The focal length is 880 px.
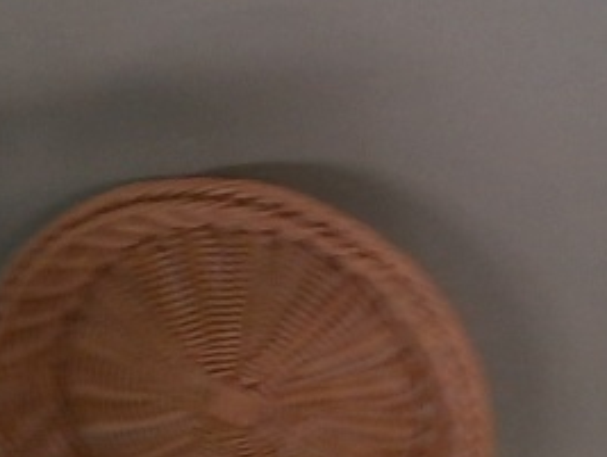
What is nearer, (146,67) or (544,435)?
(146,67)

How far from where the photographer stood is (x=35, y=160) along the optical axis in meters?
0.508

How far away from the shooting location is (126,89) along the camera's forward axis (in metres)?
0.486

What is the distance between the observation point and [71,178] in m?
0.508

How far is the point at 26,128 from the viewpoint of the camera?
503 millimetres

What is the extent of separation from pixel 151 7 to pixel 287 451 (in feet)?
0.872

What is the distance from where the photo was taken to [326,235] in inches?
17.13

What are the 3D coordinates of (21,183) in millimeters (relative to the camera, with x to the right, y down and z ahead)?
(-161, -26, 514)

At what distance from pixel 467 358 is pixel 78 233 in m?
0.211

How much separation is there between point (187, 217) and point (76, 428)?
0.172 metres

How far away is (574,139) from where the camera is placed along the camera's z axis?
0.455 m

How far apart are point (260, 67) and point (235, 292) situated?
0.409 feet

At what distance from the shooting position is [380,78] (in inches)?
18.18

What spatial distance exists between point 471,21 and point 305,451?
26.5cm

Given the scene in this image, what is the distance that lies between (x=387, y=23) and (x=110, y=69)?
0.499 ft

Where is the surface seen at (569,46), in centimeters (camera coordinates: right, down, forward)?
(13.5, -9.2, 44.1)

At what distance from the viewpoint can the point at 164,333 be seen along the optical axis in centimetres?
51.4

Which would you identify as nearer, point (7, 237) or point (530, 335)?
point (530, 335)

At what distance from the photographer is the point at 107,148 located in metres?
0.499

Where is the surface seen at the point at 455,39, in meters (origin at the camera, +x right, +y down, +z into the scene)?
(0.078, -0.096, 0.449)
